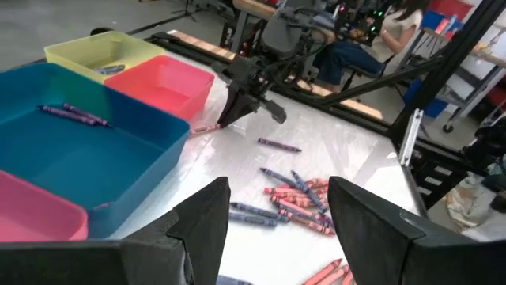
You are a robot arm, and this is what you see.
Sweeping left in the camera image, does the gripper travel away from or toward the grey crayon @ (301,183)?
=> away from
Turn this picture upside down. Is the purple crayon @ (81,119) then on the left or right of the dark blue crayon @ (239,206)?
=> right
